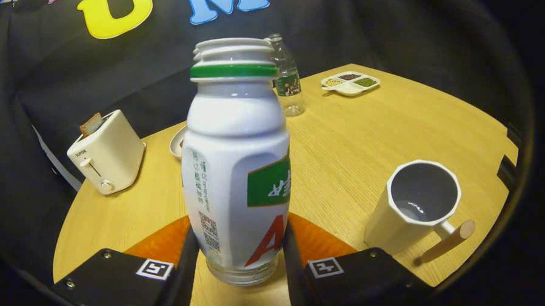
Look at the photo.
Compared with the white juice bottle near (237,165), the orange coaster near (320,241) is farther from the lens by 2.8 cm.
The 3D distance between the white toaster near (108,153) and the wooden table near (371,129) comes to 55.5 cm.
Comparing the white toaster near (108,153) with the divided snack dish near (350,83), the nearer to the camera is the white toaster.
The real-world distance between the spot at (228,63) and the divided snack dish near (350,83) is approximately 57.8 cm.
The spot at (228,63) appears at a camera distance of 6.7 cm.
